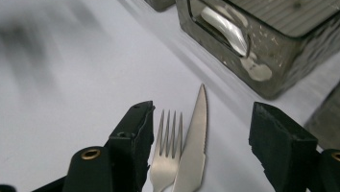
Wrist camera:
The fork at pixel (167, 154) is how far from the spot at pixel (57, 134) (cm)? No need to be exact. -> 12 centimeters.
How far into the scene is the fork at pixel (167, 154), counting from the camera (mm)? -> 180 millimeters.
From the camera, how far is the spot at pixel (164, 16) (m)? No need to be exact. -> 0.28 meters.
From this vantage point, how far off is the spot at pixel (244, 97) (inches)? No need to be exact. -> 8 inches.
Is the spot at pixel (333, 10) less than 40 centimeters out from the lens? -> Yes.
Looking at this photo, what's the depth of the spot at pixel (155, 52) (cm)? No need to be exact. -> 25 centimeters.
